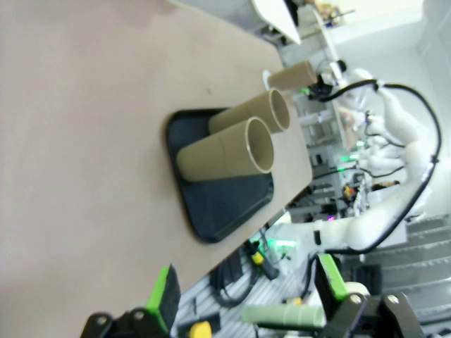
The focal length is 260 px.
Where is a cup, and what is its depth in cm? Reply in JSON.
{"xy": [240, 151], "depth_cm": 35.3}
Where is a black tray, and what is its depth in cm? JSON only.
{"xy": [218, 204], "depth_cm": 52.1}
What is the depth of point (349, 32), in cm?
305.8
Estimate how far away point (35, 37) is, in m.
0.26
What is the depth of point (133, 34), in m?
0.41
